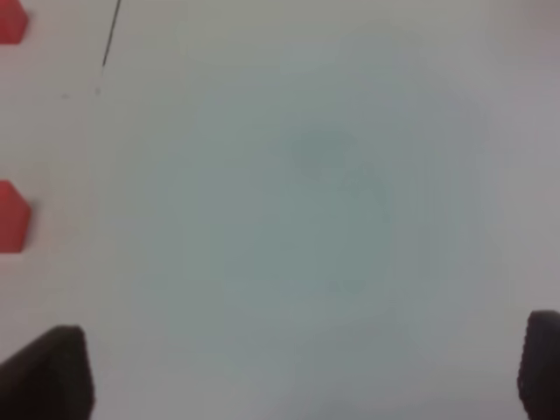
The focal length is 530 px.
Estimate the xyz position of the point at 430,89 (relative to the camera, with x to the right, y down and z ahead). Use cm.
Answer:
(13.8, -11.2, 49.8)

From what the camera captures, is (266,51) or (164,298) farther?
(266,51)

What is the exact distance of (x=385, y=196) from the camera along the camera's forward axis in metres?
0.432

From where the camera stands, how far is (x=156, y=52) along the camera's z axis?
1.710ft

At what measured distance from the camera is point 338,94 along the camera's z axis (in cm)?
49.4

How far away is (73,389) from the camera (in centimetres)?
11.1

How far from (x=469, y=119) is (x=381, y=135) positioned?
3.22 inches

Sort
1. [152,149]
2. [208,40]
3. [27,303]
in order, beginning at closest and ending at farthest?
[27,303]
[152,149]
[208,40]

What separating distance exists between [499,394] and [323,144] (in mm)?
234

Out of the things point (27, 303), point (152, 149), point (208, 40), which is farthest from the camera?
point (208, 40)

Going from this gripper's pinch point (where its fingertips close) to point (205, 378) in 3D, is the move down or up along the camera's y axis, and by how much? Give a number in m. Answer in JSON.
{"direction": "down", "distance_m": 0.080}

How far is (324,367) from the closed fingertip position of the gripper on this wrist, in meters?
0.248

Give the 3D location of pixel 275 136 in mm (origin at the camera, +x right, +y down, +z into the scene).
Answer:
(-6, -65, 466)

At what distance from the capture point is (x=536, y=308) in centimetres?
38.0

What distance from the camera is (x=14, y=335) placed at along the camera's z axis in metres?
0.365

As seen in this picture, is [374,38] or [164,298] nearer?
[164,298]

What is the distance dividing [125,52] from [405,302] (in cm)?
35.3

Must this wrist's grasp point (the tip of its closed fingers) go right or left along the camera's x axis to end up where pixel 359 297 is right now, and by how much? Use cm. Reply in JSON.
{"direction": "right", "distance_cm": 5.3}

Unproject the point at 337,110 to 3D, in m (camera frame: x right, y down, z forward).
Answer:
(0.050, -0.091, 0.483)

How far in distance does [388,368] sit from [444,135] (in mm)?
217

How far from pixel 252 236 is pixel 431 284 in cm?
13.7

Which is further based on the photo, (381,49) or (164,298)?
(381,49)

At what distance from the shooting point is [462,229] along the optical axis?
16.35 inches

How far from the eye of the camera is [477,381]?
1.151 ft

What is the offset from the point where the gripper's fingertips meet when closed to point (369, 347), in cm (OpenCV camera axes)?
(5.7, 6.3, 24.2)

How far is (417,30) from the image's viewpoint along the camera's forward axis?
1.786ft

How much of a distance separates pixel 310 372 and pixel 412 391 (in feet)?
0.219
